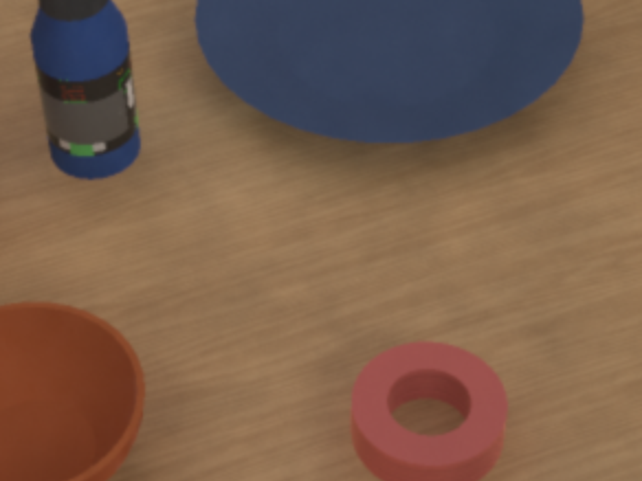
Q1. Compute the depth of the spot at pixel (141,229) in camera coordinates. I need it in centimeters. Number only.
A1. 74.9

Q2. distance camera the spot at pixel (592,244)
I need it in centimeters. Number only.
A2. 74.1

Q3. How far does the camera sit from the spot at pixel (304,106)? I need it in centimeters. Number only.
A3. 78.3

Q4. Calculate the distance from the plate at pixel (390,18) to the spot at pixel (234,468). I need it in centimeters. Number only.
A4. 27.0

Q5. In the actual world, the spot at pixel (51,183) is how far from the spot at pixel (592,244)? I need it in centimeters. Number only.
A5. 23.9

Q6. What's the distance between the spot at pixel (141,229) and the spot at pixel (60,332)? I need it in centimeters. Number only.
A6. 8.9

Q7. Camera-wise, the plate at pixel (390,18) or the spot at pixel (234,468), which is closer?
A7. spot at pixel (234,468)

